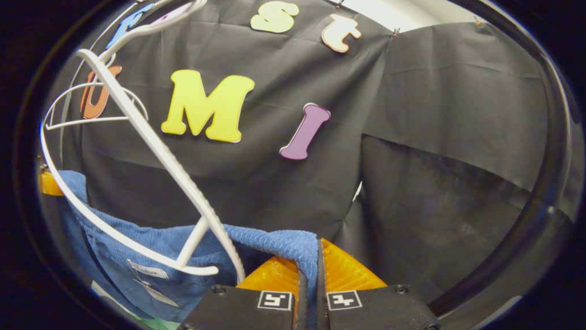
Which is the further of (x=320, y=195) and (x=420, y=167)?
(x=320, y=195)

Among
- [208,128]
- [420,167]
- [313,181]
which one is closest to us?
[420,167]

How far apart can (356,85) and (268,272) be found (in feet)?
3.053

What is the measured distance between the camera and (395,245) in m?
0.545

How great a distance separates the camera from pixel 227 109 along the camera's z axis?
665 millimetres

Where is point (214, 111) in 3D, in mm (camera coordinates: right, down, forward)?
(-313, -236, 648)

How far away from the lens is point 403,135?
602 millimetres

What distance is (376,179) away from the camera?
0.722 m

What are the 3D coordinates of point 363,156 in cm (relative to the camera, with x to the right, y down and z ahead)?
(33.3, -4.5, 82.8)

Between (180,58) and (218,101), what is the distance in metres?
0.288

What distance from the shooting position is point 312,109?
742 mm

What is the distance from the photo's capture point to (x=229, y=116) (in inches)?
26.76

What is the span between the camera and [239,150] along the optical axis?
74.0 centimetres

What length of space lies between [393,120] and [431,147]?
0.239 m

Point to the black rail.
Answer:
(550, 147)

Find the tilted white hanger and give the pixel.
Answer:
(154, 147)

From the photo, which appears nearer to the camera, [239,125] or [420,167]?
[420,167]

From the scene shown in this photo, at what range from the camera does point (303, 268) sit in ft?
0.295

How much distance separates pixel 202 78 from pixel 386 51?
0.961 metres
